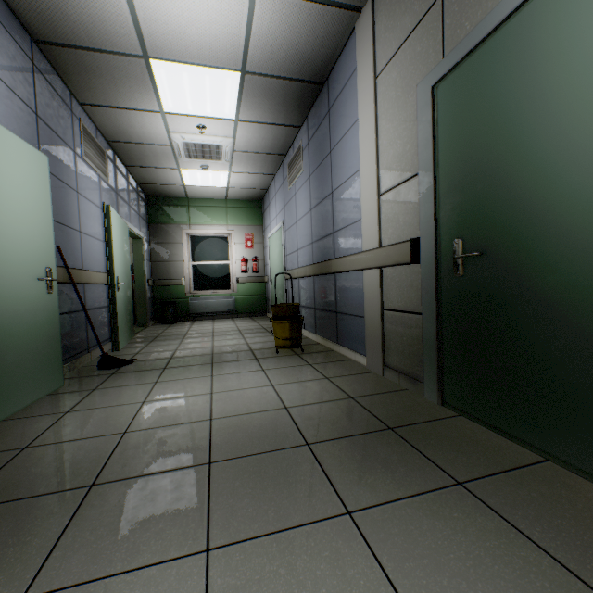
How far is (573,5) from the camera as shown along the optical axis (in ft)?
3.86

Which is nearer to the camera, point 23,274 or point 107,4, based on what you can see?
point 23,274

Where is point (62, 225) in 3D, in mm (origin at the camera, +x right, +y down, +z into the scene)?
(-2564, -777, 3250)

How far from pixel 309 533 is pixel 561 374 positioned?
48.4 inches

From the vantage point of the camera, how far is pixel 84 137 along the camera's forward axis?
394 cm

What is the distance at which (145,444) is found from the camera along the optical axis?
5.40 ft

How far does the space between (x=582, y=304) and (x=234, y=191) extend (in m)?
7.40

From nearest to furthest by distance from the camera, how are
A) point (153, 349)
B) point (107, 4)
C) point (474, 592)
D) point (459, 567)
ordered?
point (474, 592)
point (459, 567)
point (107, 4)
point (153, 349)

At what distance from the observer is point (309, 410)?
201 centimetres

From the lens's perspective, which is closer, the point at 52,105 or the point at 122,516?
the point at 122,516

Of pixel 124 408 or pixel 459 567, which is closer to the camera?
pixel 459 567

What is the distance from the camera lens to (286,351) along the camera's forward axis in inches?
150

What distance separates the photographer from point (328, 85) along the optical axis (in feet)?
11.6

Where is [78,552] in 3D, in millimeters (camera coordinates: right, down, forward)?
(-717, 841, 974)

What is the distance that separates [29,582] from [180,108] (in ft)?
15.3

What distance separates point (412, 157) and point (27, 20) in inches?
141

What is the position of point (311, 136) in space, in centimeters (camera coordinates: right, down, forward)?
(22, -226, 420)

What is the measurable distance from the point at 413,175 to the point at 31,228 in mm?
2967

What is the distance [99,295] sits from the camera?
4.20 metres

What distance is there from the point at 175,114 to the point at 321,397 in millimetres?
4260

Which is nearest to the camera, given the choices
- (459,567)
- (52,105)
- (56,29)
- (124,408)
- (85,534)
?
(459,567)

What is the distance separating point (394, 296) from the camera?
8.10ft

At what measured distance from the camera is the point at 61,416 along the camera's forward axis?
207 cm
